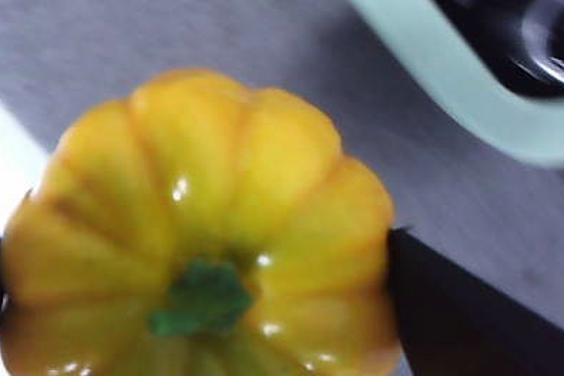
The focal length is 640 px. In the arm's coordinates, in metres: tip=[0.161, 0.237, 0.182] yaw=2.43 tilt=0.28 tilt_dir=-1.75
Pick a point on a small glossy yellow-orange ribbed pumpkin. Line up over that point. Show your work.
Small glossy yellow-orange ribbed pumpkin: pixel (198, 251)
Where the gripper would land: (200, 254)
Gap right in the picture ≈ 0.002 m
Gap up in the picture ≈ 0.008 m
Picture right, in the arm's axes = (cos(yaw), sin(yaw)) = (cos(2.43), sin(2.43)) = (-0.757, 0.653)
Picture up, in the arm's axes = (-sin(yaw), cos(yaw)) = (-0.653, -0.757)
Move = gap right · picture right + gap up · picture up = 0.002 · (-0.757, 0.653) + 0.008 · (-0.653, -0.757) = (-0.007, -0.005) m
New position = tip + move = (0.161, 0.237) + (-0.007, -0.005) = (0.154, 0.232) m
Length of the move = √((-0.007)² + (-0.005)²) = 0.009 m
Lined up already (within 0.02 m)? 0.009 < 0.02, so yes
